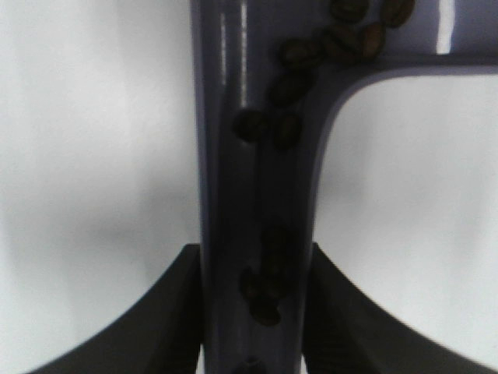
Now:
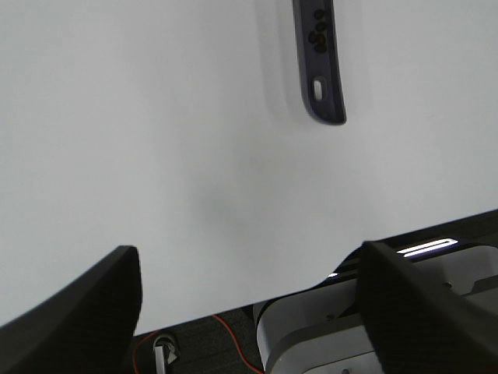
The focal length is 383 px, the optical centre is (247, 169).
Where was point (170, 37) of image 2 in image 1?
[85, 197]
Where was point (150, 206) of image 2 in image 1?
out of view
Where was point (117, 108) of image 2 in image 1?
out of view
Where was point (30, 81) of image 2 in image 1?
out of view
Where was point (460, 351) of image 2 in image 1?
on the gripper
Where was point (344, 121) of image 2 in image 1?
out of view
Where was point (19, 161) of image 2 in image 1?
out of view
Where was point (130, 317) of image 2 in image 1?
on the gripper
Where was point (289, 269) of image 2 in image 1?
out of view
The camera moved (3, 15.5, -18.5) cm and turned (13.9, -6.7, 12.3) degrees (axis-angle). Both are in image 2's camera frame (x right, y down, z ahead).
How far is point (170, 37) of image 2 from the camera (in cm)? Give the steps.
Same point in image 1: (85, 197)
Lens distortion: small
Corrected for the turn = (85, 197) rotated by (-13.9, 6.7, -12.3) degrees = (147, 321)
Shift in y = 321 - 37 = 284 px
Pixels from centre = 321 - 169 = 152 px
Depth = (focal length · move down - pixels from centre · move ahead) / shift = (383 · 15.5 - 152 · (-18.5)) / 284 = (5936.5 - (-2812)) / 284 = 8748.5 / 284 = 30.8 cm
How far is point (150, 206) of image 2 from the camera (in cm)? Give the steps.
Same point in image 1: out of view, so can't triangulate
Depth by eye ≈ 31.4 cm
